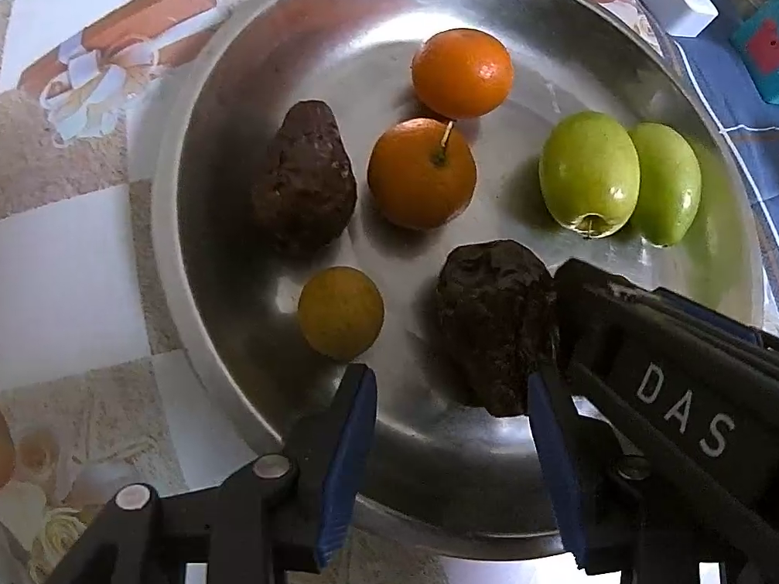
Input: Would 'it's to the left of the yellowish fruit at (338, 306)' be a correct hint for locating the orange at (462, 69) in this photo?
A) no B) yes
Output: A
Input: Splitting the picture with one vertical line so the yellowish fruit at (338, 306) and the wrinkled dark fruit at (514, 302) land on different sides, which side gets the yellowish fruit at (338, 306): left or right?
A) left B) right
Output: A
